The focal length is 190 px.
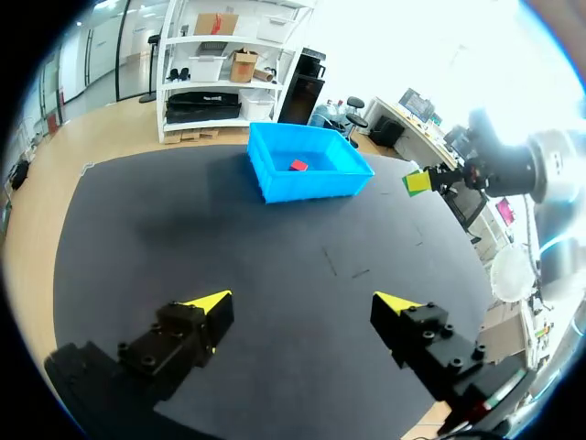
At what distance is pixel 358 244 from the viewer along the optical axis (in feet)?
1.11

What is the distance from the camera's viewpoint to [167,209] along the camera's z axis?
252 millimetres

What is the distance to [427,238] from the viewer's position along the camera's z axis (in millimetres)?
437

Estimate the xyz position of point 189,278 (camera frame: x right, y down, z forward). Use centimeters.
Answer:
(-14.4, 6.9, 21.2)

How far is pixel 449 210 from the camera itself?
63.2cm

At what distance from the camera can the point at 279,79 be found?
4.801 ft

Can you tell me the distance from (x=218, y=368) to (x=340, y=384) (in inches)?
6.14

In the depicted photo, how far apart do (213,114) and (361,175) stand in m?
1.65

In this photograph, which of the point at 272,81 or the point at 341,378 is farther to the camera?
the point at 272,81

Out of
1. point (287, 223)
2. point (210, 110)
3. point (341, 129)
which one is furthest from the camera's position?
point (341, 129)

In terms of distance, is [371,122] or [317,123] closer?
[317,123]

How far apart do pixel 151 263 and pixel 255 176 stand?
24.2 centimetres

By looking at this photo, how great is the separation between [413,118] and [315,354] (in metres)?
3.03

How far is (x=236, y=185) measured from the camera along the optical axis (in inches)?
12.93

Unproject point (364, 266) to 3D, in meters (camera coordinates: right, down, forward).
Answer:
(0.108, 0.072, 0.314)

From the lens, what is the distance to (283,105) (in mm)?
1714

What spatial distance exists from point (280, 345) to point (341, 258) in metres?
0.17

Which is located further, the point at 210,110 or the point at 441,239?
the point at 210,110

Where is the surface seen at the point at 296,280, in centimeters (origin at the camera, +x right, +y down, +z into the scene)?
(-0.8, 7.9, 26.2)

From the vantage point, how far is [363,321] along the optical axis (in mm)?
253

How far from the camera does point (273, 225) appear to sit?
12.02 inches

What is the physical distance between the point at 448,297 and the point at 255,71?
6.525ft

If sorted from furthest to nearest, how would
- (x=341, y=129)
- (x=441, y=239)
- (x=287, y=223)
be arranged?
(x=341, y=129), (x=441, y=239), (x=287, y=223)
